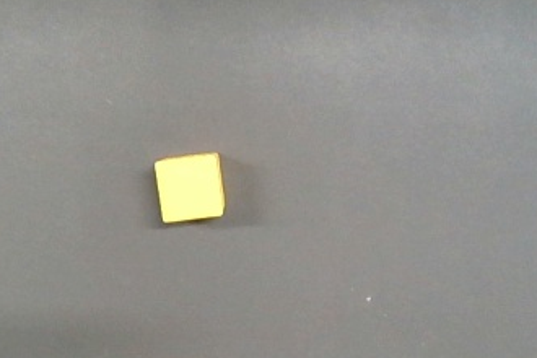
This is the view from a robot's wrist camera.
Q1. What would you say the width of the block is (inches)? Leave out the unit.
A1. 2.1

